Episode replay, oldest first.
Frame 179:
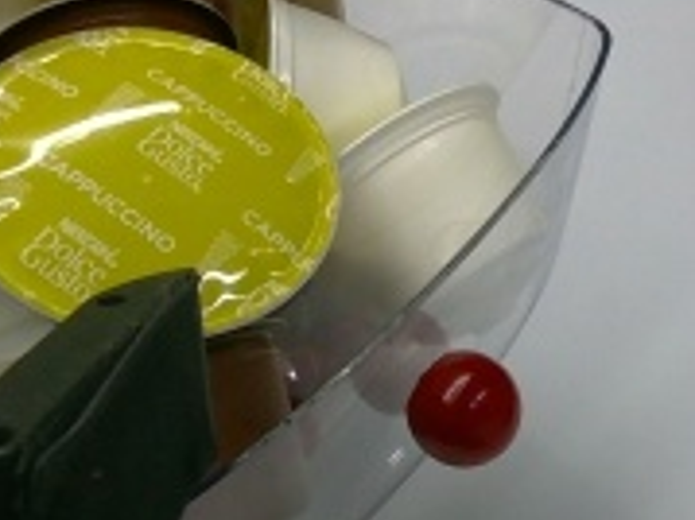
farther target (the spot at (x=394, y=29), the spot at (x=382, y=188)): the spot at (x=394, y=29)
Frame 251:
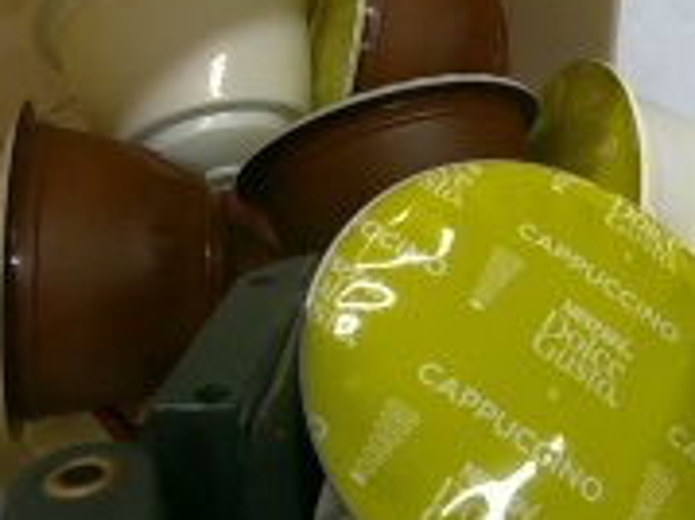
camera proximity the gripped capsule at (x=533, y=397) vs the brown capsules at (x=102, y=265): the gripped capsule
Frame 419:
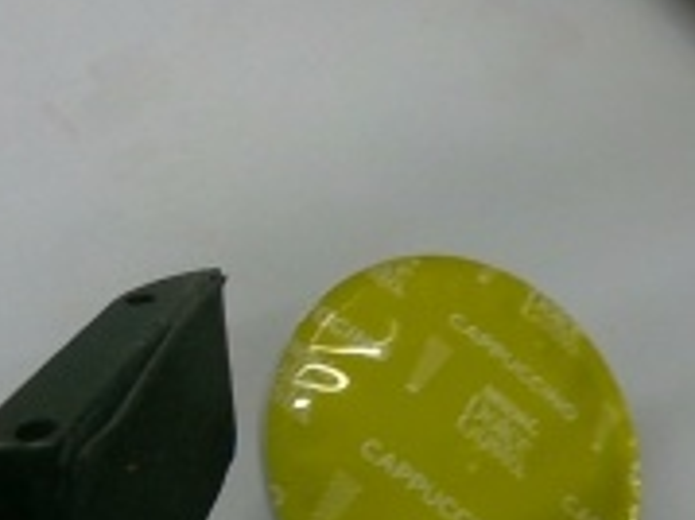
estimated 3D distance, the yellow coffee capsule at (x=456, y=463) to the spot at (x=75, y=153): 11.4 centimetres
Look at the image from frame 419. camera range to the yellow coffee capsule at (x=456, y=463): 11.1 centimetres
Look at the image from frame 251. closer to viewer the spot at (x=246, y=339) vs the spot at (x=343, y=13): the spot at (x=246, y=339)
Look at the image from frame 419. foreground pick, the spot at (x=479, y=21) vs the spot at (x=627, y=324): the spot at (x=627, y=324)
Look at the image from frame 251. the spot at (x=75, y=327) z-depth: 11.7 centimetres
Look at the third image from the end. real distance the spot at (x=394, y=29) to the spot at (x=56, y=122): 7.8 centimetres
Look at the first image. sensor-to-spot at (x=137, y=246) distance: 11.3 centimetres
